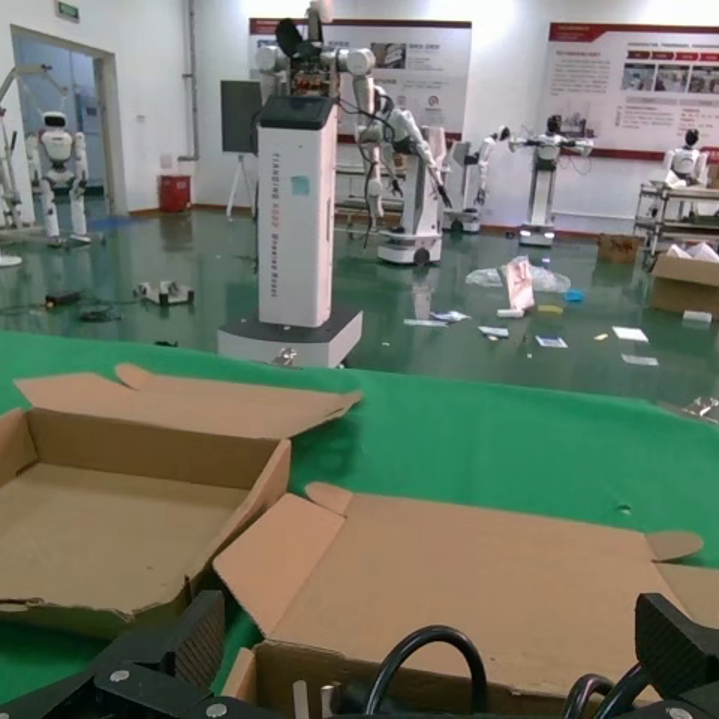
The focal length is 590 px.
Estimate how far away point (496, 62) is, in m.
6.36
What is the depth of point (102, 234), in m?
6.23
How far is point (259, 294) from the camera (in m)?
2.64
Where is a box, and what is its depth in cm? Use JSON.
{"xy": [77, 513], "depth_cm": 46.3}
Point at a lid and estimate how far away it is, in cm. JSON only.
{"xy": [217, 408], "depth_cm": 63.1}
